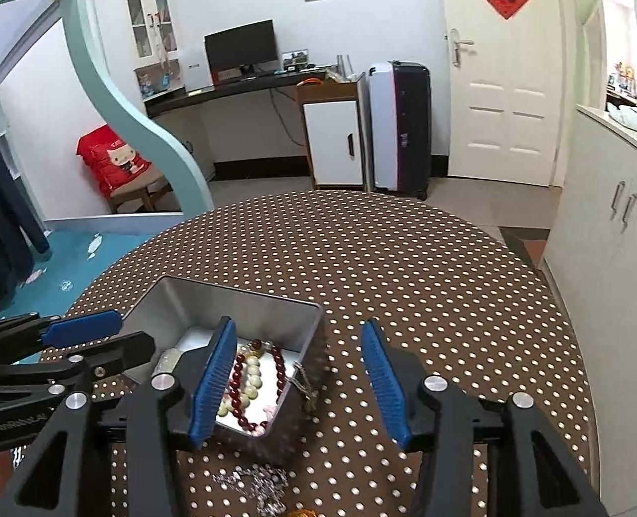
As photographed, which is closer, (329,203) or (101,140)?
(329,203)

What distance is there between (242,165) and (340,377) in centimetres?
237.9

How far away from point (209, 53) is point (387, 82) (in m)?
1.275

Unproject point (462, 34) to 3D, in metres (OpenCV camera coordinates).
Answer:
(0.891, -1.318, 1.321)

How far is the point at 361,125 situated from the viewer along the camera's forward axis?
1.441 meters

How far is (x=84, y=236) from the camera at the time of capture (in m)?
1.032

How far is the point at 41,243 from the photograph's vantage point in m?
0.912

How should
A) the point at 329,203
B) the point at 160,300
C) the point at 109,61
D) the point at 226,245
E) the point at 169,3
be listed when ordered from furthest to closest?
the point at 169,3, the point at 109,61, the point at 329,203, the point at 226,245, the point at 160,300

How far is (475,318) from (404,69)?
147.3 cm

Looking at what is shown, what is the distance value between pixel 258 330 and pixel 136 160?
1835mm

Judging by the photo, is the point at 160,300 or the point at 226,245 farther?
the point at 226,245

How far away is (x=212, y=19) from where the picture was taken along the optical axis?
1574mm

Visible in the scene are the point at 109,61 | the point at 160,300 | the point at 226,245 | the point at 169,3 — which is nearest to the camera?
the point at 160,300

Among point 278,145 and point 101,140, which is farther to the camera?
point 278,145

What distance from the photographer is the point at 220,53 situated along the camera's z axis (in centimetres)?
169.3

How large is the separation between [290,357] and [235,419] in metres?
0.067

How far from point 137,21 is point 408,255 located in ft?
7.250

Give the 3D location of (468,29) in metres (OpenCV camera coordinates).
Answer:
(0.932, -1.347, 1.288)

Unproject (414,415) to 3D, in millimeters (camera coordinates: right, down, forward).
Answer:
(25, 40, 69)

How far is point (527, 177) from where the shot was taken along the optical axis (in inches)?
69.26

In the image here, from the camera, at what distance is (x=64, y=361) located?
0.097m

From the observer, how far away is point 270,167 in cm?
230.7

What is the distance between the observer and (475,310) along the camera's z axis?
0.818 ft
